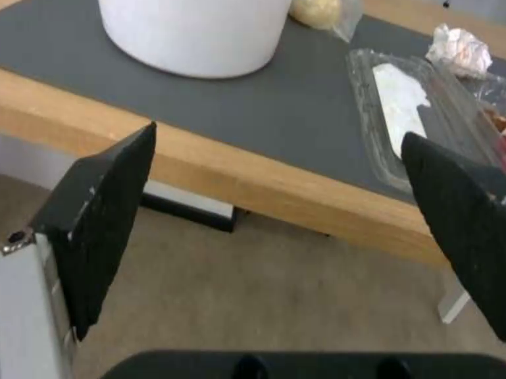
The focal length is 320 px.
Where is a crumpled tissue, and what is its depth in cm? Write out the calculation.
Location: (459, 51)
Edge pixels: (432, 37), (488, 67)
Apparent span = sqrt((488 - 432)**2 + (67 - 37)**2) = 64 px
Real span ~ 8.8 cm
Distance = focal length * real span / apparent span = 320 * 8.8 / 64 = 44.0 cm
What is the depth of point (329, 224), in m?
0.234
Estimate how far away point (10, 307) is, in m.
0.062
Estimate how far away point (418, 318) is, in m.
1.115
